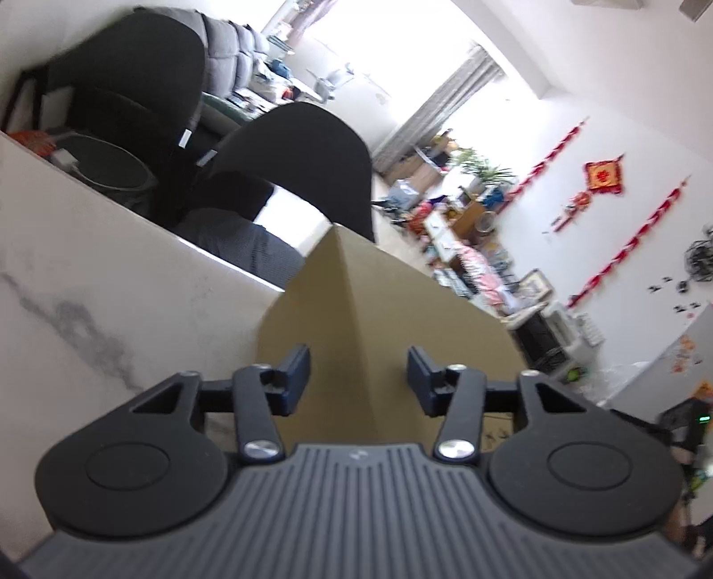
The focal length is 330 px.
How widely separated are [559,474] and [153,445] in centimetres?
8.8

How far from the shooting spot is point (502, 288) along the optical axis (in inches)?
99.01

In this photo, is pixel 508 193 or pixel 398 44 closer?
pixel 508 193

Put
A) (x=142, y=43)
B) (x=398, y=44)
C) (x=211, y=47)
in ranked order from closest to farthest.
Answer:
(x=142, y=43), (x=211, y=47), (x=398, y=44)

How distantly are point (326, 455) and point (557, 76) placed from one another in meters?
4.14

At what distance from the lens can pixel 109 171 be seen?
649mm

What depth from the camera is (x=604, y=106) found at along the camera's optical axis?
7.591 ft

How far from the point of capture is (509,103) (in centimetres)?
361.4

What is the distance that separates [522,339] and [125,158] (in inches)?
89.61

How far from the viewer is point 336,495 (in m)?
0.05

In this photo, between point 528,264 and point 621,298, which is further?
point 528,264

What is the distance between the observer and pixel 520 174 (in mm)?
3009

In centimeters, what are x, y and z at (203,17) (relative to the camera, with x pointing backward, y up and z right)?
(-105.3, 120.9, -71.5)

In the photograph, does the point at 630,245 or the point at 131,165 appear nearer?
the point at 131,165

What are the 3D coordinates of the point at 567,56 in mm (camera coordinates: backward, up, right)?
(-2164, 2120, 1991)

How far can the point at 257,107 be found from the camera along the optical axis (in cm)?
198.0

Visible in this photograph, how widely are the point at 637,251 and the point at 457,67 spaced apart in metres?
3.42

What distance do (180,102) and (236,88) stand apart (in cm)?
153.5

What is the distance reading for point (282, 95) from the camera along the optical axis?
2509 millimetres

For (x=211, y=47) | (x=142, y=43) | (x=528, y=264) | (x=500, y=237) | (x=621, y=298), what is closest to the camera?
(x=142, y=43)

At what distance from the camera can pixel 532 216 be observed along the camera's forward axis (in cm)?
270.9

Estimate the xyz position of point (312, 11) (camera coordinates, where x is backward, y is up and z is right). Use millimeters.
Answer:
(-3129, 3322, -579)

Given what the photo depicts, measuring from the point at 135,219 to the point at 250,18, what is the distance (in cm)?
281.3
